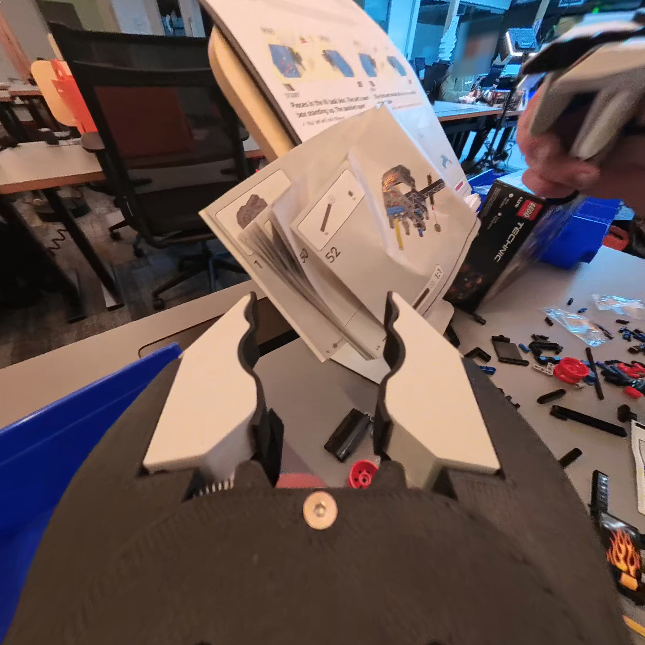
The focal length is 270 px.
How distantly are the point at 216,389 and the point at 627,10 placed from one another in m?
6.903

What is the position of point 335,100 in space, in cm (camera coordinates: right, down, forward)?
(1.1, -18.3, 22.3)

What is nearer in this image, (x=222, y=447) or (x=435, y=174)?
(x=222, y=447)

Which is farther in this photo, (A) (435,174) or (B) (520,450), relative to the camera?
(A) (435,174)

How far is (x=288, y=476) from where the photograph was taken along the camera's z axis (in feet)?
0.888

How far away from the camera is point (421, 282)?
0.724ft

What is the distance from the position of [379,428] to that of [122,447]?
6.4 centimetres

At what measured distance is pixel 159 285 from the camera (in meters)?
1.672

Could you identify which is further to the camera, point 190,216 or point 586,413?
point 190,216

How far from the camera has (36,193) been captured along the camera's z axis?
240.7 cm

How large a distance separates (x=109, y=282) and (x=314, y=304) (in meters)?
1.883

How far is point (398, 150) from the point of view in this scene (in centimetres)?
21.9

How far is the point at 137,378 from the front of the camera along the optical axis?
0.249m

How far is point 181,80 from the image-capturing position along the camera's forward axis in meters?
0.826

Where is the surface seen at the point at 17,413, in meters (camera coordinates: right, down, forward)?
(-0.353, 0.105, 0.313)

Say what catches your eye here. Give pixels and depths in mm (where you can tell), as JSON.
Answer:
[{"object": "open instruction booklet", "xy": [349, 244], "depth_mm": 180}, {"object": "office chair", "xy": [157, 139], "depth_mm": 943}, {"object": "blue bin", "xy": [69, 436], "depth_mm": 230}, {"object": "small red wheel", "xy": [362, 478]}, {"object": "large printed board", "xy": [332, 69], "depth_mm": 232}, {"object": "grey table", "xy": [314, 394], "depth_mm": 340}]

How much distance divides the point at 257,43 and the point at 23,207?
3.497m

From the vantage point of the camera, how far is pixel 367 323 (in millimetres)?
200
